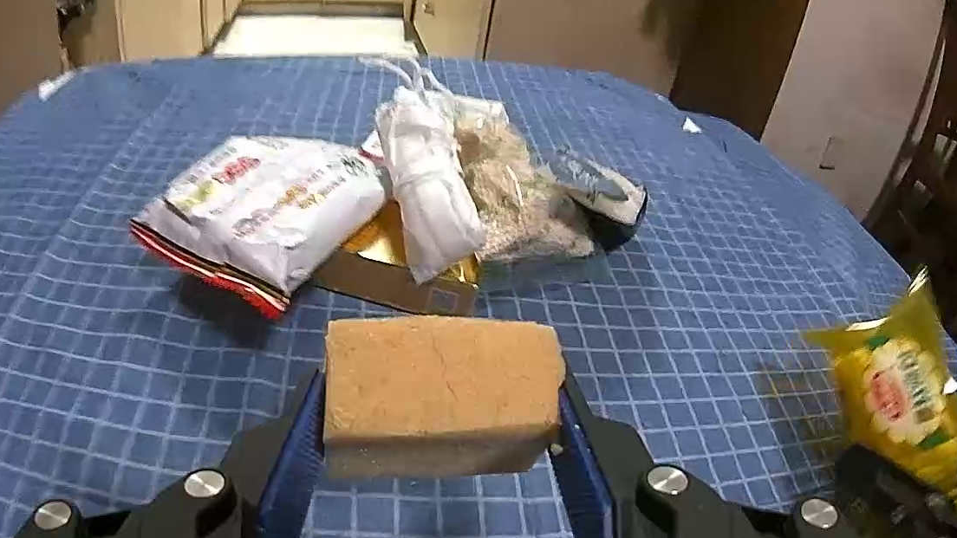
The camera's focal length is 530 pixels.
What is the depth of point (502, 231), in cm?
19.4
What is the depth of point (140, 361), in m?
0.173
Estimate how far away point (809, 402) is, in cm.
19.7
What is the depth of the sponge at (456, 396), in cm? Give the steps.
Real size ≈ 4.6 cm
Endpoints: (325, 395), (559, 397)
Size in the image = √((559 − 325)² + (397 − 395)²) = 234 px
Depth = focal length × real size / size in the image = 530 × 4.6 / 234 = 10.4 cm
